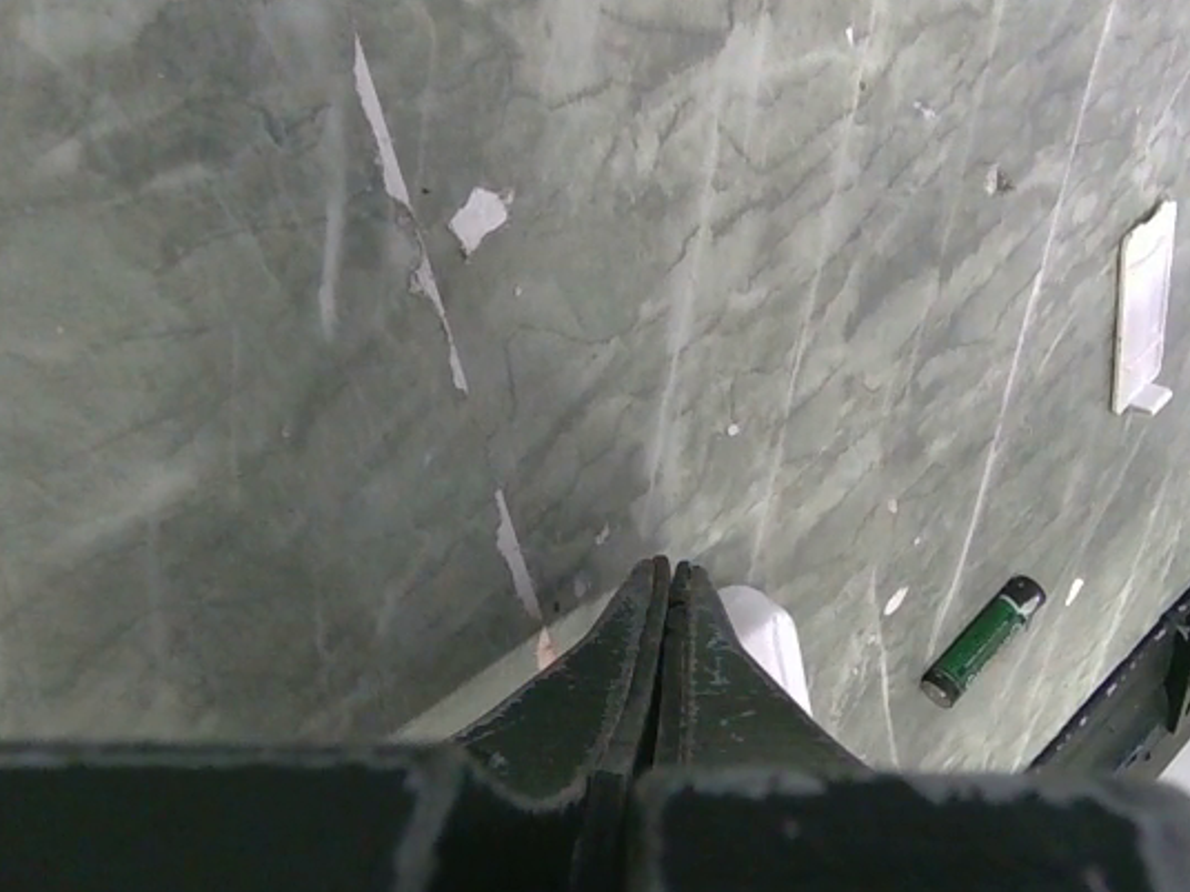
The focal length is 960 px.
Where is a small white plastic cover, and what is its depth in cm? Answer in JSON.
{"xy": [1144, 269], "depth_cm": 24.4}
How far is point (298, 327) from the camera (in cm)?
10.5
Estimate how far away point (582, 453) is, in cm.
14.0
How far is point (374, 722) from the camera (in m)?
0.132
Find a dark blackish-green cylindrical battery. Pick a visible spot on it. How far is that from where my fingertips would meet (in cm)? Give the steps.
Where the fingertips would meet: pixel (675, 582), depth ≈ 14.9 cm
Dark blackish-green cylindrical battery: pixel (1013, 606), depth ≈ 25.5 cm
Ahead = object depth - fingertip depth = 25.5 - 14.9 = 10.6 cm
Right of the fingertips ≈ 8.6 cm
Down from the fingertips ≈ 1.9 cm
Distance = √(ahead² + right² + down²) = √(10.6² + 8.6² + 1.9²) = 13.8 cm
